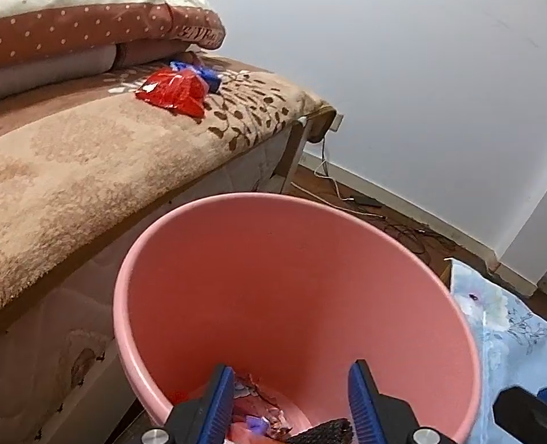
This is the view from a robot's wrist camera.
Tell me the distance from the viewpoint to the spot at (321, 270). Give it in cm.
approximately 30 cm
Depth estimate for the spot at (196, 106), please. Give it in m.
approximately 0.44 m
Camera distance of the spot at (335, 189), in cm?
approximately 163 cm
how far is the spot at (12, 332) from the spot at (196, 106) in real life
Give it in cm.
approximately 35 cm
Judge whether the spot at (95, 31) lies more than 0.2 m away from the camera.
yes
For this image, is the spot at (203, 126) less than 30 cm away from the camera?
no
